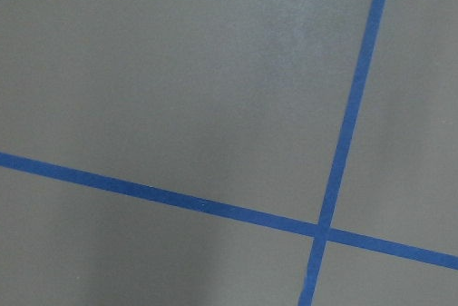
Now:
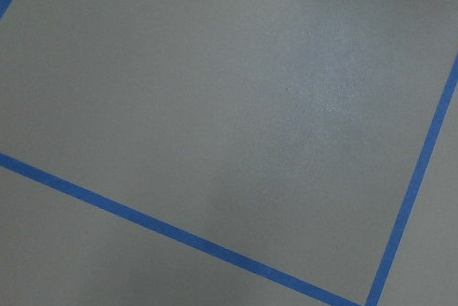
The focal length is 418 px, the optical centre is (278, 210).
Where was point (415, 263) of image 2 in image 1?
[367, 170]
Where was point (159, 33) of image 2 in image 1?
out of view
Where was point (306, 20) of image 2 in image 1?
out of view
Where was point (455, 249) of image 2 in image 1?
[410, 147]
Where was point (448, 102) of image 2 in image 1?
out of view
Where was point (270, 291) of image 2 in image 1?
[214, 225]
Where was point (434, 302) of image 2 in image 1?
[392, 208]
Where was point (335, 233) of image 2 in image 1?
[274, 152]
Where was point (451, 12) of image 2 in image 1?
out of view
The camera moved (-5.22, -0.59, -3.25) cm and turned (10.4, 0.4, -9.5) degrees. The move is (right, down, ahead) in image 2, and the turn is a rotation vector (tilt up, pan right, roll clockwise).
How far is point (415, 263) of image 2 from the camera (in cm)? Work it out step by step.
In image 1: (367, 170)
Lens distortion: small
With the camera's turn undone = (367, 170) rotated by (-10.4, -0.4, 9.5) degrees = (363, 261)
Disparity in x = 363 - 415 = -52 px
Pixels from centre = 363 - 278 = 85 px
Depth = (focal length * move right - pixels from centre * move ahead) / disparity = (418 * (-5.22) - 85 * (-3.25)) / (-52) = (-2181.96 - (-276.25)) / (-52) = -1905.71 / (-52) = 36.6 cm
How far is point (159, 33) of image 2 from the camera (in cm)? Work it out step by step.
In image 1: out of view, so can't triangulate
Depth by eye ~ 37.8 cm
